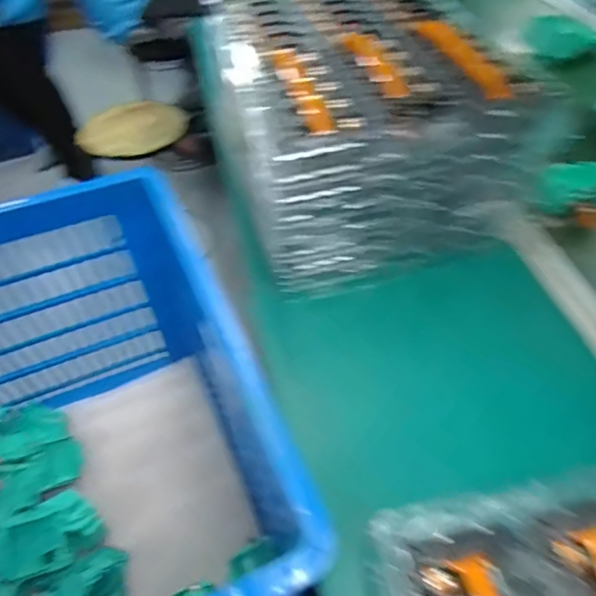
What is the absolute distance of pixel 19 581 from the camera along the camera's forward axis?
539 millimetres

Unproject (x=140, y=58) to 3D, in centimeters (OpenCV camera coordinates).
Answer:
(-63.6, -95.8, 189.3)

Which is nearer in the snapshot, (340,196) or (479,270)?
(340,196)

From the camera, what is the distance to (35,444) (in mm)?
665

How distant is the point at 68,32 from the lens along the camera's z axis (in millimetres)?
2267

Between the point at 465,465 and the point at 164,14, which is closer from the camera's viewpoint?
the point at 465,465

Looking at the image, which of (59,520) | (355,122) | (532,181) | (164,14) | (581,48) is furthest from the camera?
(164,14)

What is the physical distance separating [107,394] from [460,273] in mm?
600

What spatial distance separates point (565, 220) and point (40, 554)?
0.76 m

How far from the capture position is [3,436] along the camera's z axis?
66.6cm

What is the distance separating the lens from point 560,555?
11.29 inches

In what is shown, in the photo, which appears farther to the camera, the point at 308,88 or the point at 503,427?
the point at 503,427

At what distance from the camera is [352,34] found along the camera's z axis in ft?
1.75

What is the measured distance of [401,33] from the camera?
0.53 metres

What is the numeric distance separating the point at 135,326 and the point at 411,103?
1.682ft

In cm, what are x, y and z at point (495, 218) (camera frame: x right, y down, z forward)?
(21.7, -8.6, 52.7)

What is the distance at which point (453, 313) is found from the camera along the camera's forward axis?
1.836ft

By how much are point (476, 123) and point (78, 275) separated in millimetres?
502

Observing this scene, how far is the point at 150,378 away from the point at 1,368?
227 mm

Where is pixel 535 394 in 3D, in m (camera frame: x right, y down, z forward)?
(0.262, 0.108, 0.524)

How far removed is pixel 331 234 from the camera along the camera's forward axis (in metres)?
0.46

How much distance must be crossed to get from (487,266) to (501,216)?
0.186 ft

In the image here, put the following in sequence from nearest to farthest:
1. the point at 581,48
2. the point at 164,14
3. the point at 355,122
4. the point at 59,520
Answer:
the point at 355,122
the point at 59,520
the point at 581,48
the point at 164,14
